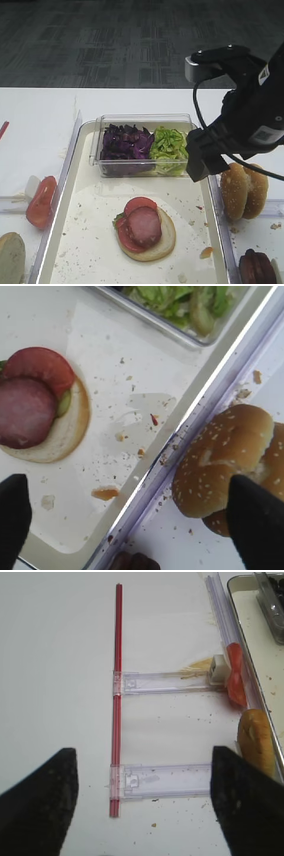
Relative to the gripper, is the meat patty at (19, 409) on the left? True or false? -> true
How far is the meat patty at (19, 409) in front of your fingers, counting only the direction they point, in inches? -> 4.6
